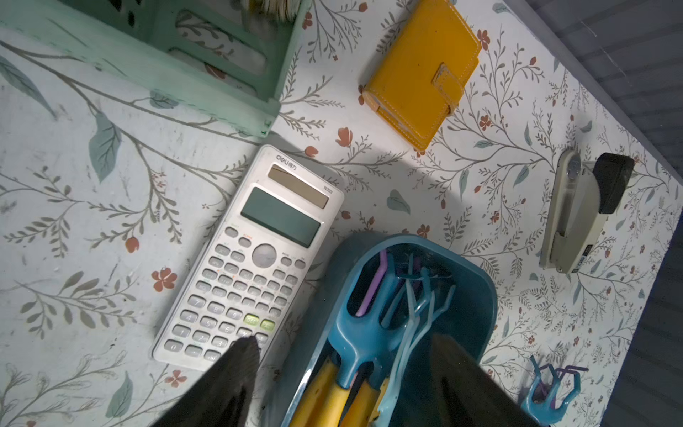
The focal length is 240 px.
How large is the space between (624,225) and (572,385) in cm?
27.7

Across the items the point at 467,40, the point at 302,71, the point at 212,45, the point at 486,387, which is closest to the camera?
the point at 486,387

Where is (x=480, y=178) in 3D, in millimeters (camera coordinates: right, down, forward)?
(159, -37, 271)

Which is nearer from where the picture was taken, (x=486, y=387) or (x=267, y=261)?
(x=486, y=387)

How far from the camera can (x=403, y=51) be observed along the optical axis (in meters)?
0.196

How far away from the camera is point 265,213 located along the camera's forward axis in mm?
181

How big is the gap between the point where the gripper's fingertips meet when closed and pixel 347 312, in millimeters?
101

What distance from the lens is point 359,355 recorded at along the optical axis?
0.637ft

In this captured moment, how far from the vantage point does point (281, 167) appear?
18.0 cm

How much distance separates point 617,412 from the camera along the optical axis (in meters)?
0.511

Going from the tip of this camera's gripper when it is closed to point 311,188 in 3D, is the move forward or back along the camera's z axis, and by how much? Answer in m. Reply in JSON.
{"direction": "forward", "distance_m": 0.095}

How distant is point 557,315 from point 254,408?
446 mm

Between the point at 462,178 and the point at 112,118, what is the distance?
300 millimetres

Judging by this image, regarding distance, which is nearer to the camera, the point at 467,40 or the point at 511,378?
the point at 467,40

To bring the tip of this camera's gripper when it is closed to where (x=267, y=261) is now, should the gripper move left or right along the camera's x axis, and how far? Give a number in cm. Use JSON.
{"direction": "left", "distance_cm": 5.7}

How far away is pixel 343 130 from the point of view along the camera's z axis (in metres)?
0.207

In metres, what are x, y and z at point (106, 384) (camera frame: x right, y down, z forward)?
(-0.170, 0.116, 0.173)

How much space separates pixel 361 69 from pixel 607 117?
0.380 meters

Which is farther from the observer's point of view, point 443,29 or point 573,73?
point 573,73

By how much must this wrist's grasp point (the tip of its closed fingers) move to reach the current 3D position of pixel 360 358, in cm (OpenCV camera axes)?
(1.6, 6.0, 10.0)

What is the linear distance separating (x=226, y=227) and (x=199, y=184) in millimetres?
36

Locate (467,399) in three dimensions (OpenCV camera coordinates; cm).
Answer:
(3.7, 5.1, 7.0)

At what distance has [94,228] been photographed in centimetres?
15.8

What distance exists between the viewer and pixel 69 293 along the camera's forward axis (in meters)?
0.158

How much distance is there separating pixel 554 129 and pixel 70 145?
469mm

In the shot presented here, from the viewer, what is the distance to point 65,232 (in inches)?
6.02

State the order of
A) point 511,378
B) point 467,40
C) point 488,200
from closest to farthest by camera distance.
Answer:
point 467,40, point 488,200, point 511,378
